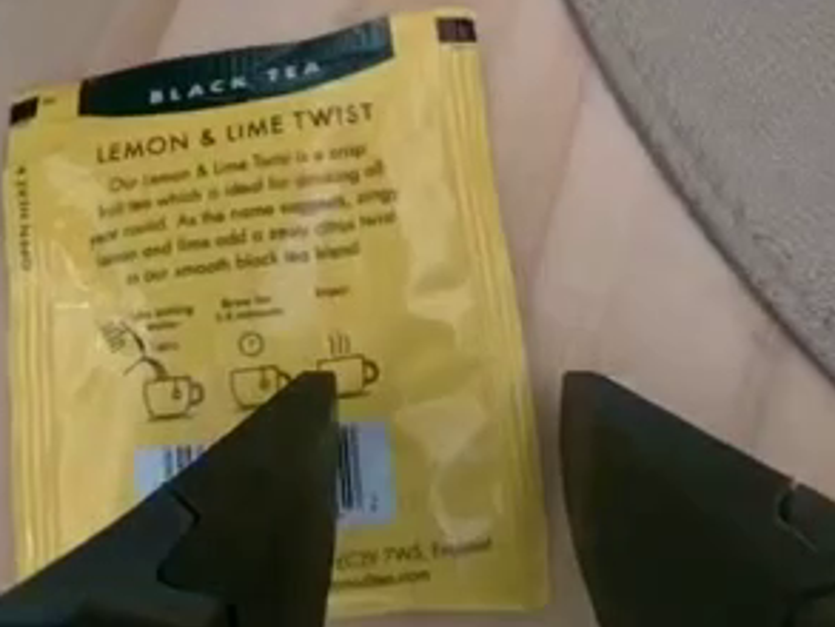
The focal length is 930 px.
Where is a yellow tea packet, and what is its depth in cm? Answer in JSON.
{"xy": [277, 309], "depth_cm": 10.8}
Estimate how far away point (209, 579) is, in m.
0.060
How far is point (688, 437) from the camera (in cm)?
8.5
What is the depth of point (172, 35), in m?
0.124
